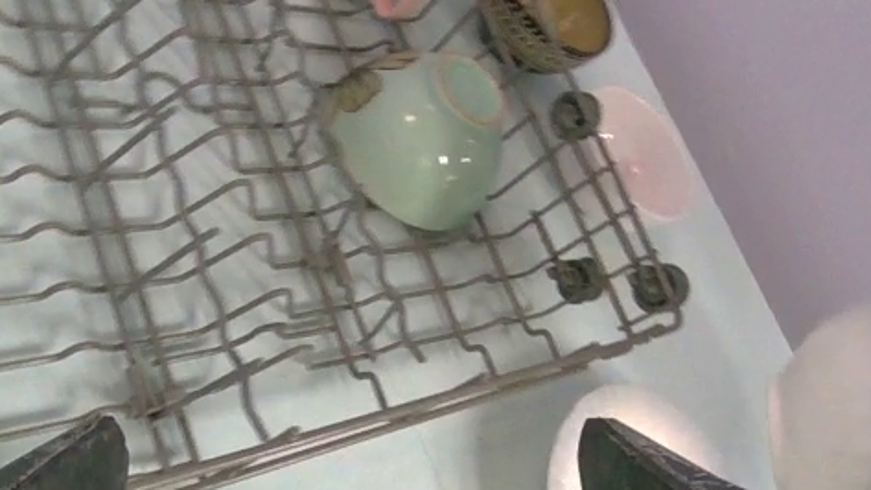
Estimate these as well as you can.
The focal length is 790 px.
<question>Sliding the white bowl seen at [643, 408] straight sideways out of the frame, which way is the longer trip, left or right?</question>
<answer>left</answer>
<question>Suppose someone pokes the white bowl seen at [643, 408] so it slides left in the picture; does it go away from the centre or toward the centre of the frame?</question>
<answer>toward the centre</answer>
